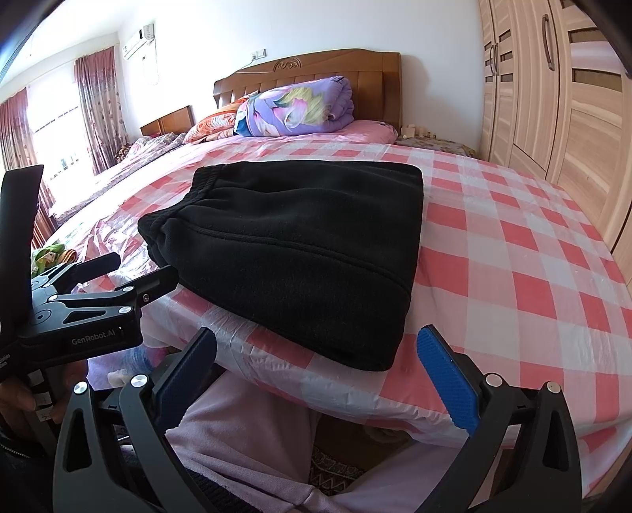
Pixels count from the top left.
<question>For the point at column 298, row 421 and the point at column 119, row 219, whose distance to the camera is larger?</question>
<answer>For the point at column 298, row 421 versus the point at column 119, row 219, the deeper object is the point at column 119, row 219.</answer>
<question>Say how far the point at column 298, row 421 is from the point at column 295, row 215. Report lengths in meters.</question>
<answer>Straight-line distance, the point at column 298, row 421 to the point at column 295, row 215: 0.236 m.</answer>
<question>Distance between the point at column 119, row 219 and the point at column 388, row 92 please
Report lengths in meters.</question>
<answer>Measured point to point, the point at column 119, row 219 and the point at column 388, row 92 are 1.784 m apart.</answer>
<question>How much distance separates the camera from the point at column 295, row 215? Report lengths in meters.</question>
<answer>The point at column 295, row 215 appears at a camera distance of 0.205 m.</answer>
